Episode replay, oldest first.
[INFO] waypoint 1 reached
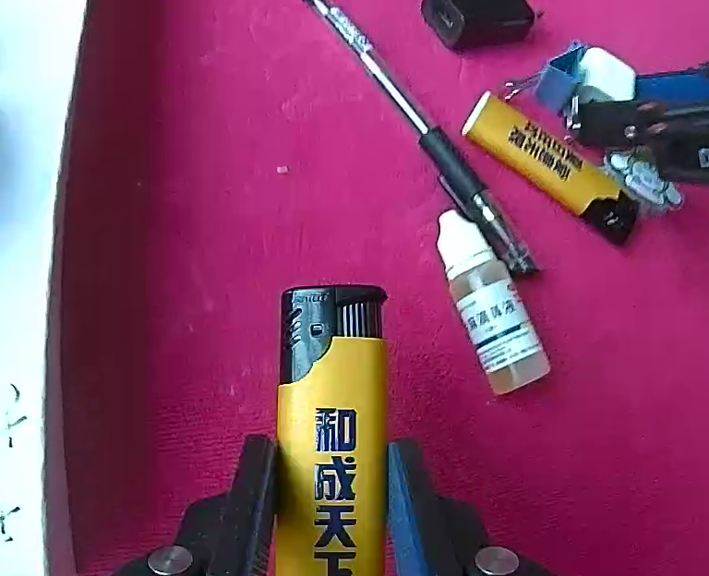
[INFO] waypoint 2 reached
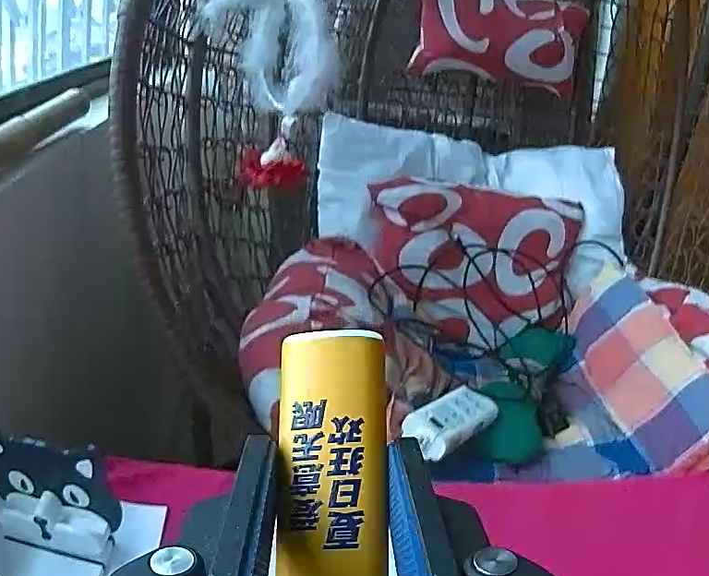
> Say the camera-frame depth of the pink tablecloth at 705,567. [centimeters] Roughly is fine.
46 cm
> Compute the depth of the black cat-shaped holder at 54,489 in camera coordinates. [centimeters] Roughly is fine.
39 cm
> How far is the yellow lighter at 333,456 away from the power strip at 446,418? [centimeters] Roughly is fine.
50 cm
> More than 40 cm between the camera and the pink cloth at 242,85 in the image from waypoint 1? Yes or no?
No
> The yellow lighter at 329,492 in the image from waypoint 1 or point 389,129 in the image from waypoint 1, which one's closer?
The yellow lighter at 329,492 in the image from waypoint 1
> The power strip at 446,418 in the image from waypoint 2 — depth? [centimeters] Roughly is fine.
59 cm
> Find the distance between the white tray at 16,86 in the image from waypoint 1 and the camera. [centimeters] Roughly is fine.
17 cm
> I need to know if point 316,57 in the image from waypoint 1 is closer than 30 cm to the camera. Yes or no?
Yes
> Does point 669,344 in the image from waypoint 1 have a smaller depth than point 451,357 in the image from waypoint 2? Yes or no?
Yes
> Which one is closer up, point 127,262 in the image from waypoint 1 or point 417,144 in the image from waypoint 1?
Point 127,262 in the image from waypoint 1
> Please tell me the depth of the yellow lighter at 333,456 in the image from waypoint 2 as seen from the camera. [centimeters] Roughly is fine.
11 cm
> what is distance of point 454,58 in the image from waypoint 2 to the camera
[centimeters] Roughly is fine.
90 cm
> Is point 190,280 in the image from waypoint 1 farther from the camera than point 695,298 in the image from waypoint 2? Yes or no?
No
